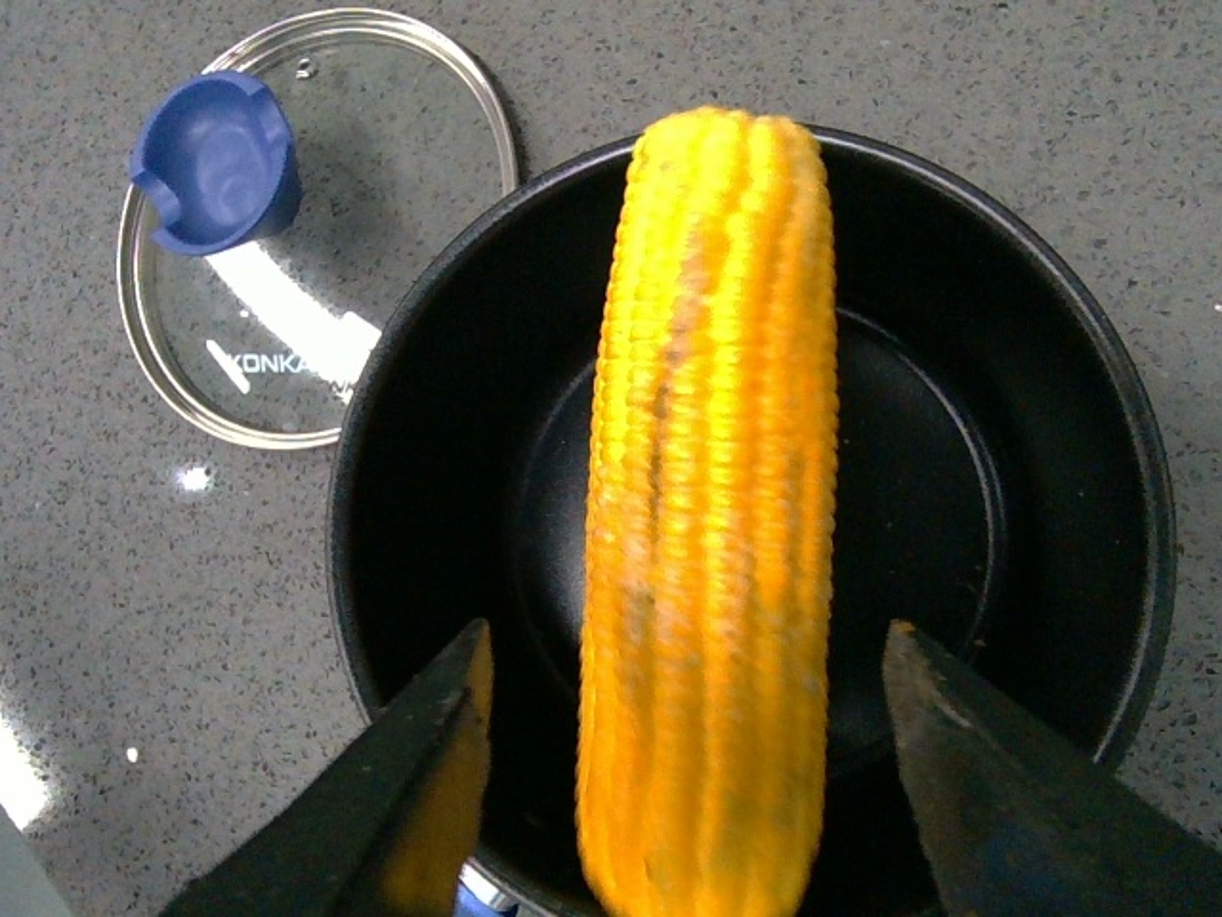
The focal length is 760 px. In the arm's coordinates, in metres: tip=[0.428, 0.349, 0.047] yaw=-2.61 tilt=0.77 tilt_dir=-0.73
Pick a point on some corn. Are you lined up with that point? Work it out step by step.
Corn: pixel (701, 753)
Spot straight below the gripper: (697, 636)
Offset right in the picture ≈ 0.000 m
Offset up in the picture ≈ -0.018 m
Picture right, in the arm's axes = (cos(yaw), sin(yaw)) = (cos(-2.61), sin(-2.61)) = (-0.862, -0.507)
Picture up, in the arm's axes = (-sin(yaw), cos(yaw)) = (0.507, -0.862)
Move = offset right × picture right + offset up × picture up = 0.000 × (-0.862, -0.507) + (-0.018) × (0.507, -0.862) = (-0.009, 0.016) m
New position = tip + move = (0.428, 0.349) + (-0.009, 0.016) = (0.419, 0.365) m
Distance to move = √((-0.009)² + 0.016²) = 0.018 m
Lined up (within 0.02 m)? 0.018 < 0.02, so yes
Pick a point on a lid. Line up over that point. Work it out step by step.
Lid: pixel (252, 335)
Spot straight below the gripper: (697, 636)
Offset right in the picture ≈ -0.188 m
Offset up in the picture ≈ 0.107 m
Picture right, in the arm's axes = (cos(yaw), sin(yaw)) = (cos(-2.61), sin(-2.61)) = (-0.862, -0.507)
Picture up, in the arm's axes = (-sin(yaw), cos(yaw)) = (0.507, -0.862)
Move = offset right × picture right + offset up × picture up = -0.188 × (-0.862, -0.507) + 0.107 × (0.507, -0.862) = (0.216, 0.003) m
New position = tip + move = (0.428, 0.349) + (0.216, 0.003) = (0.644, 0.352) m
Distance to move = √(0.216² + 0.003²) = 0.216 m
Lined up to begin with (within 0.02 m)? 0.216 ≥ 0.02, so no
